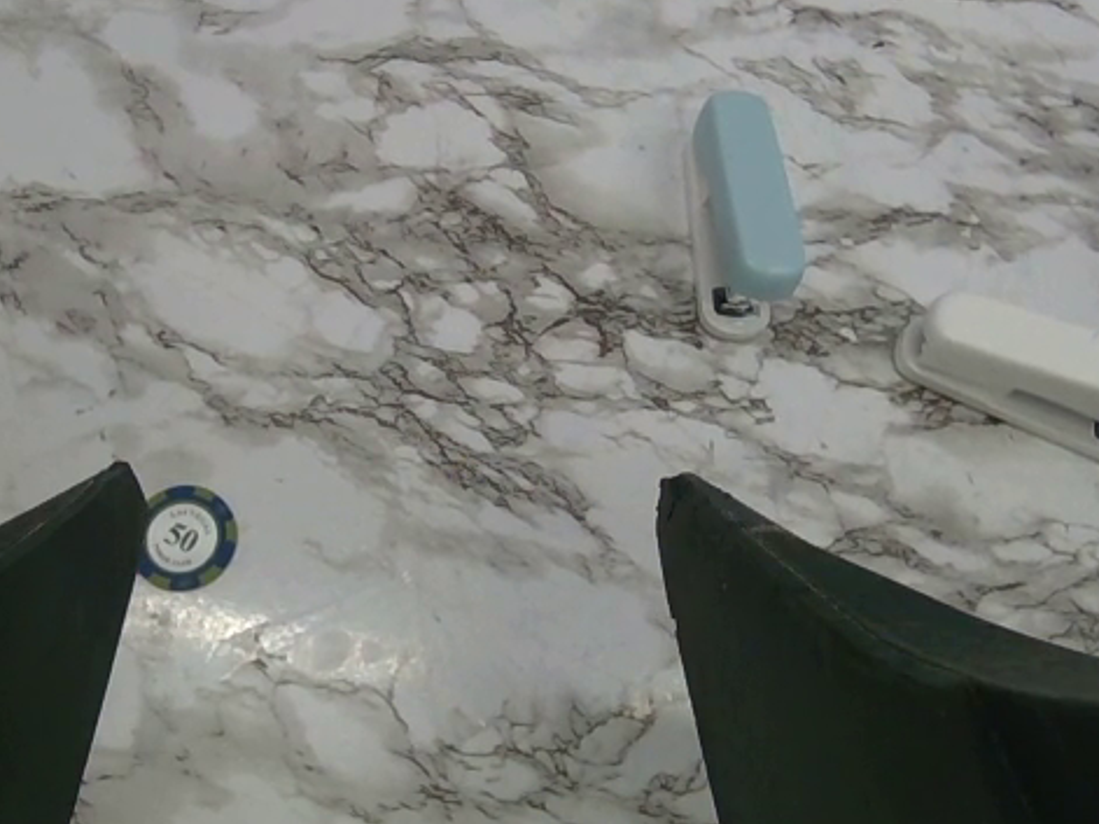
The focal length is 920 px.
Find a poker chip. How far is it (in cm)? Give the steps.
Location: (187, 552)
Edge pixels: (181, 589), (199, 486)
Size in pixels = √((199 − 181)² + (589 − 486)²) = 105 px
Physical size ≈ 3.9 cm
Depth = focal length × physical size ÷ size in pixels = 920 × 3.9 ÷ 105 = 34.2 cm
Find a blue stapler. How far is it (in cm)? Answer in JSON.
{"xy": [743, 218], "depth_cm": 36.0}
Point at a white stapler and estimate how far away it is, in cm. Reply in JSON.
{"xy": [1086, 388], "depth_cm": 34.4}
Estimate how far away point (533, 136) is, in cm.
42.6
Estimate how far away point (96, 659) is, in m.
0.130
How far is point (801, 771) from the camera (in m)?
0.093
